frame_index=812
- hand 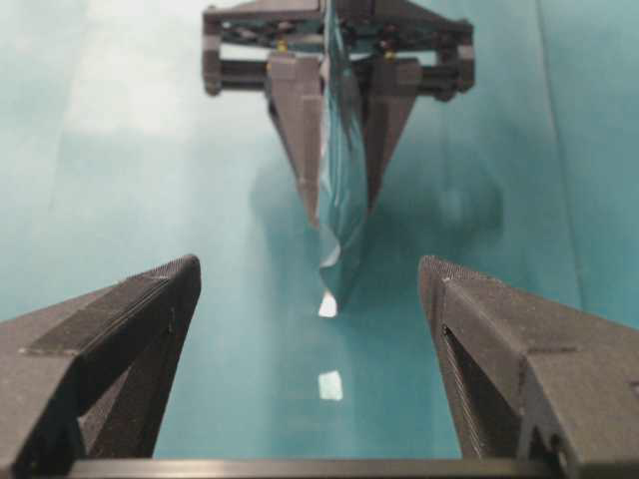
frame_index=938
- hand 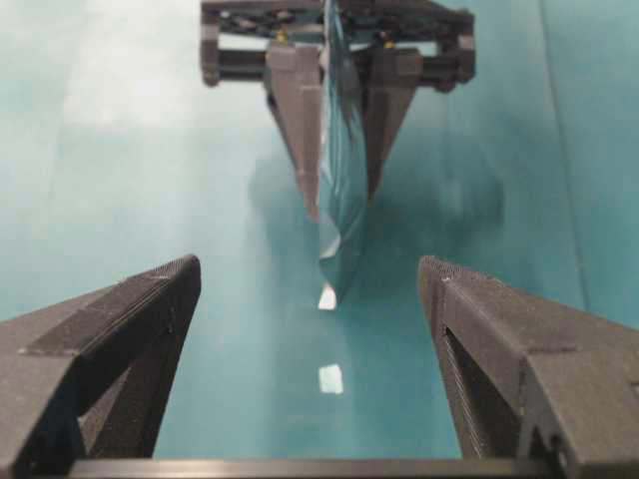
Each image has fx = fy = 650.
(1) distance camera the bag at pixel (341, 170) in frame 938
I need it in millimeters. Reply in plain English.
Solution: From the look of it, the bag at pixel (341, 170) in frame 938 is 235 millimeters from the camera.
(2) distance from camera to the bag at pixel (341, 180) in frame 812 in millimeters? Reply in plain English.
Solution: The distance from the camera to the bag at pixel (341, 180) in frame 812 comes out to 246 millimeters.
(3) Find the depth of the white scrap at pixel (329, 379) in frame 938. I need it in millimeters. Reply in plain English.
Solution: Measured from the camera, the white scrap at pixel (329, 379) in frame 938 is 372 millimeters away.
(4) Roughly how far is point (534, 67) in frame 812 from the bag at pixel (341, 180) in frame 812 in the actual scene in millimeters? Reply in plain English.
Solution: A straight line from point (534, 67) in frame 812 to the bag at pixel (341, 180) in frame 812 would be 286 millimeters long.
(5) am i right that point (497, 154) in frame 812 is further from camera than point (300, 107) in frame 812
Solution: Yes
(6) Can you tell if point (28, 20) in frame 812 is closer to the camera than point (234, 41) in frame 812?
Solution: No
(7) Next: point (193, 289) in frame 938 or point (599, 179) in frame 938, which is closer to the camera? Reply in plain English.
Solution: Depth-wise, of point (193, 289) in frame 938 and point (599, 179) in frame 938, the nearer is point (193, 289) in frame 938.
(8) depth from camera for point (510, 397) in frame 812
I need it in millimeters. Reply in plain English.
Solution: Seen from the camera, point (510, 397) in frame 812 lies at a depth of 96 millimeters.
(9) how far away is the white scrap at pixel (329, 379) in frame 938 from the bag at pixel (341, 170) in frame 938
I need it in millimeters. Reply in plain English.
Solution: The actual distance between the bag at pixel (341, 170) in frame 938 and the white scrap at pixel (329, 379) in frame 938 is close to 171 millimeters.
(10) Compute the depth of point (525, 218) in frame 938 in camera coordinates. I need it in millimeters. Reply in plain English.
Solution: Measured from the camera, point (525, 218) in frame 938 is 414 millimeters away.
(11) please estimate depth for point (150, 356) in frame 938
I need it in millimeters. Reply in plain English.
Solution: Measured from the camera, point (150, 356) in frame 938 is 131 millimeters away.
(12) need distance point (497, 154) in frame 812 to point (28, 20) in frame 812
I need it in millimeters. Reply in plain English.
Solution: The distance separating point (497, 154) in frame 812 and point (28, 20) in frame 812 is roughly 352 millimeters.
